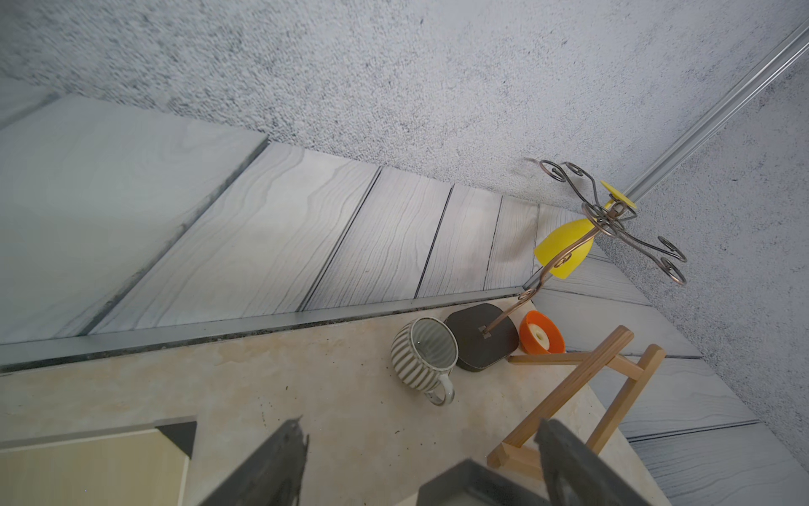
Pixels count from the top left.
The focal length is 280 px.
**Question:** What is the distance that the fingertips are from the small wooden easel in cm? A rough figure will do. Format: JSON
**Answer:** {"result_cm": 38}

**Question:** How far are you from the mug? Measure from the fingertips. I need it in cm. A rough figure will do. Format: JSON
**Answer:** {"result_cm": 35}

